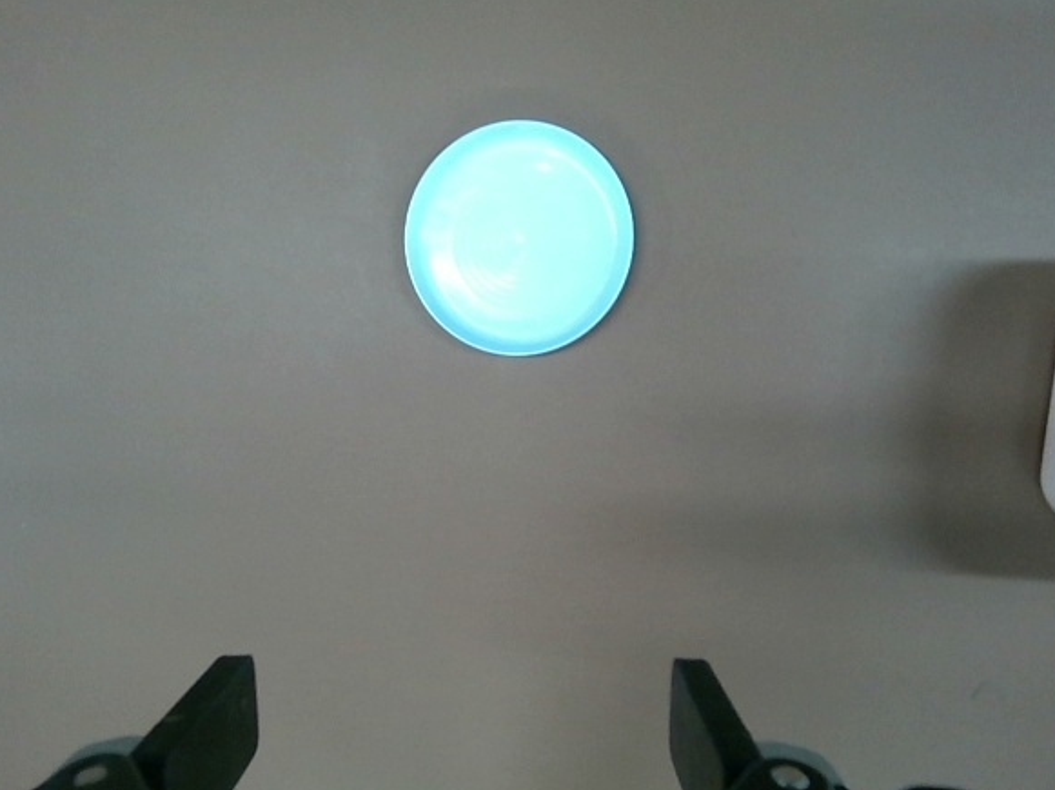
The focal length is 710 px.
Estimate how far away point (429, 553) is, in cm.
63.0
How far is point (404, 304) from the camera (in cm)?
60.1
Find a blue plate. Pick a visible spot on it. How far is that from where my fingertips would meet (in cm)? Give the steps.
Where the fingertips would meet: pixel (462, 698), depth ≈ 16.4 cm
Blue plate: pixel (518, 235), depth ≈ 57.6 cm
Ahead = object depth - fingertip depth = 57.6 - 16.4 = 41.2 cm
Right of the fingertips ≈ 2.0 cm
Down from the fingertips ≈ -22.4 cm
Distance = sqrt(ahead^2 + right^2 + down^2) = sqrt(41.2^2 + 2.0^2 + (-22.4)^2) = 46.9 cm
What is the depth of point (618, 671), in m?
0.629
